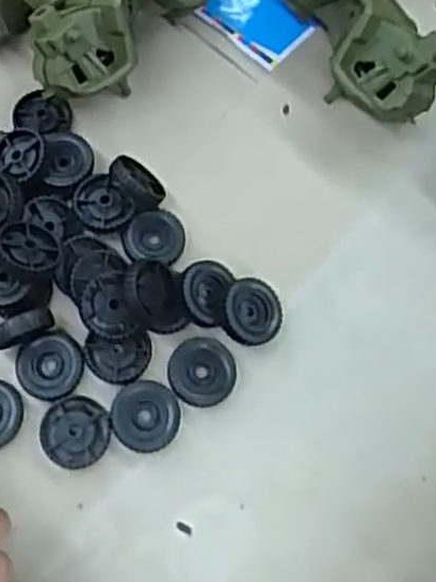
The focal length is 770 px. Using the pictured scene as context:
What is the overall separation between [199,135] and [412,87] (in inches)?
6.14

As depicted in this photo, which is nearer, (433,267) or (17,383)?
(17,383)

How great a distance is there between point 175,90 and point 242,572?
344 millimetres

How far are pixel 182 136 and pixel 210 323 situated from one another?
15.0cm

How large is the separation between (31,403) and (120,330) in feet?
0.250

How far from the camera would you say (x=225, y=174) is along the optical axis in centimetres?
57.8

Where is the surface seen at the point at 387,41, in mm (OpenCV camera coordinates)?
(120, -177, 544)

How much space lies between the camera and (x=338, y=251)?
0.568 m

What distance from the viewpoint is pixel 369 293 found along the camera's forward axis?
56.3cm

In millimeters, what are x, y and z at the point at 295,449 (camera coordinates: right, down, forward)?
(48, 99, 520)

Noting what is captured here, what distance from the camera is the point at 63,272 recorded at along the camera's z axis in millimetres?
514

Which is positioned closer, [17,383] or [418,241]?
[17,383]

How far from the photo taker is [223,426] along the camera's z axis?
0.519m

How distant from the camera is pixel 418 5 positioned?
2.115 feet

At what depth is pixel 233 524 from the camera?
19.82 inches

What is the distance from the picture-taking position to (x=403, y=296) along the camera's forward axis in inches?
22.28

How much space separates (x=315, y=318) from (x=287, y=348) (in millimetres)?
30

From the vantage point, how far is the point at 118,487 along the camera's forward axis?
0.503m

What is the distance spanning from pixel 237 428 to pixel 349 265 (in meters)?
0.143

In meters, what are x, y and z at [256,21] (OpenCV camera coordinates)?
(0.033, -0.229, 0.640)
